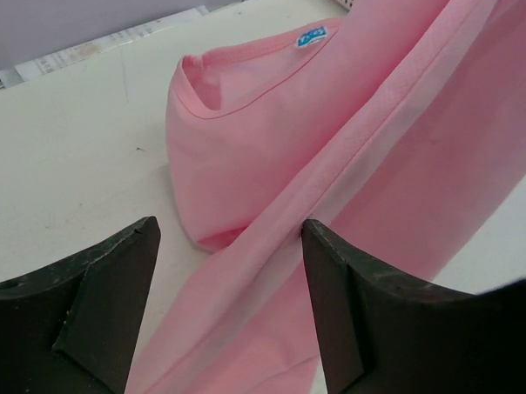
the pink cloth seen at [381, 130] left-right offset relative to the gripper ... right by 2.5 inches
the pink cloth approach depth from fingertips ... 1.0 inches
